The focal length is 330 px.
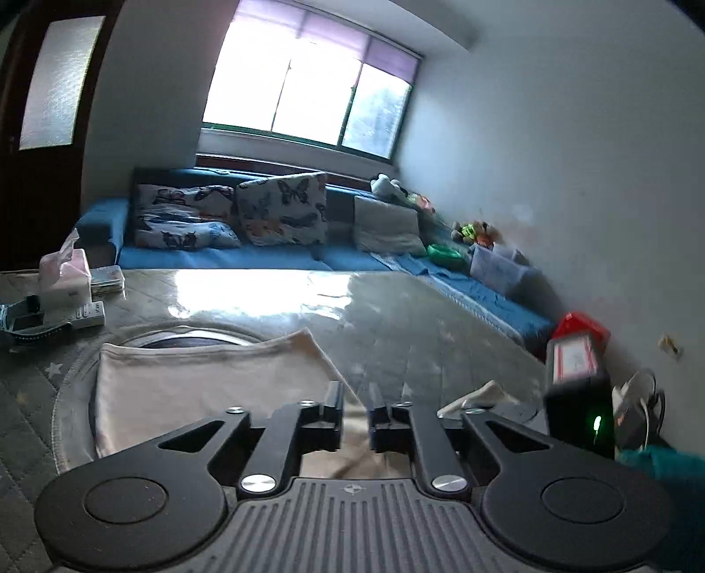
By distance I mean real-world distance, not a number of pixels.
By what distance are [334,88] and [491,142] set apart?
5.113 feet

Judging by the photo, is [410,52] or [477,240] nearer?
[477,240]

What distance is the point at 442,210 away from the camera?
2.830 metres

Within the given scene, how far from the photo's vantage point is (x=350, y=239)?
7.871 ft

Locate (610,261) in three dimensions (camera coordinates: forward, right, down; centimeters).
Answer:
(160.8, 163.7, -31.1)

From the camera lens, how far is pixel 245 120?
2409 mm

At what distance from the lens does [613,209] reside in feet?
5.072

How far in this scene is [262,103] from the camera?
2401 mm

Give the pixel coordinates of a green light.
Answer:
(597, 423)

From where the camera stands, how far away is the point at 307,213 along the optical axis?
2.080 metres

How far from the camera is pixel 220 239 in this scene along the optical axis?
1.629m

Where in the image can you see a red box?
[580, 326]

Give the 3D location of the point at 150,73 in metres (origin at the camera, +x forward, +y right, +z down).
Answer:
(1.300, -1.245, -1.438)

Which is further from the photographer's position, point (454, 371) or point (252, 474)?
point (454, 371)

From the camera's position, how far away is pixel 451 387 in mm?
441

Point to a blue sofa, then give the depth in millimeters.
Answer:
(265, 258), 1657 millimeters

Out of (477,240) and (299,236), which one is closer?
(299,236)

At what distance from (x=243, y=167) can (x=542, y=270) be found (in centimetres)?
226.8

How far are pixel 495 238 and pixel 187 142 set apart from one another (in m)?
2.336

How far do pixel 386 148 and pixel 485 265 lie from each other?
1.893 metres
